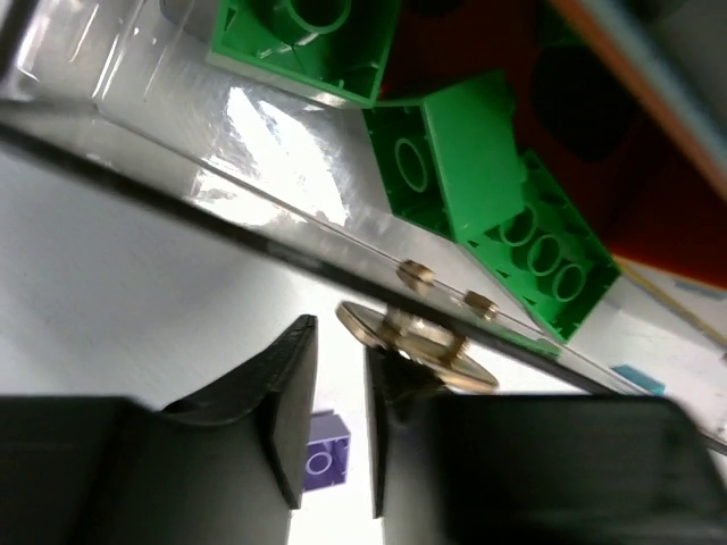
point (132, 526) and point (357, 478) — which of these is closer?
point (132, 526)

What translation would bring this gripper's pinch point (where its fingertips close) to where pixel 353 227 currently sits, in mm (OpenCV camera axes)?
(5, -41, 69)

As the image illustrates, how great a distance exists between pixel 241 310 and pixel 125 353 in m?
0.053

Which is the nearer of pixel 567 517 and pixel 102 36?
pixel 567 517

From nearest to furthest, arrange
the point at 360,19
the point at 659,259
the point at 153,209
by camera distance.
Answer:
the point at 360,19 → the point at 659,259 → the point at 153,209

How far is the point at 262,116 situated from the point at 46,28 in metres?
0.078

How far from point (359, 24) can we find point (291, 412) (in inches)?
3.69

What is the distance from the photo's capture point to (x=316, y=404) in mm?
242

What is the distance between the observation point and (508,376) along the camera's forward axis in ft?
0.965

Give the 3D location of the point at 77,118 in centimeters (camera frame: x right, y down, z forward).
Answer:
(-10.2, -5.8, 16.3)

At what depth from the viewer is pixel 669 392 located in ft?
1.247

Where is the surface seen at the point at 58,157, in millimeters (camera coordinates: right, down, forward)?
(-110, -44, 164)

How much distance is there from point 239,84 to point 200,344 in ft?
0.378

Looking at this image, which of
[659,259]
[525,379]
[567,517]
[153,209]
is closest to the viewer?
[567,517]

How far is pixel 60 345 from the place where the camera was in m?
0.184

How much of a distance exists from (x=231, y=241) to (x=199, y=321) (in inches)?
1.58

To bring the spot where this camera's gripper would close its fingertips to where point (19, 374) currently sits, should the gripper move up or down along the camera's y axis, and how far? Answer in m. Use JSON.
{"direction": "down", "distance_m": 0.023}

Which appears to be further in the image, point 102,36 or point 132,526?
point 102,36

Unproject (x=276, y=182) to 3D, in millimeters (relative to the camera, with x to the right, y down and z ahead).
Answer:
(-35, -42, 197)

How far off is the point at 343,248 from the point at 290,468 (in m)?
0.145

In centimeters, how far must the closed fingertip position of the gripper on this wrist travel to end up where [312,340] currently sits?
2.5

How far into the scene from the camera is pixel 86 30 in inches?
6.12

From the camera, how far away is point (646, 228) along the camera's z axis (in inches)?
5.87

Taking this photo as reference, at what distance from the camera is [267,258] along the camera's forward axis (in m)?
0.207

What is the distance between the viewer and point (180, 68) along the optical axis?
17.0 cm

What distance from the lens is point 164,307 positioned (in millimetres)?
195

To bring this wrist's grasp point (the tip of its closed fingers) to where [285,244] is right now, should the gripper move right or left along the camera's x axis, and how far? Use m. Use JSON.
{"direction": "left", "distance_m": 0.027}
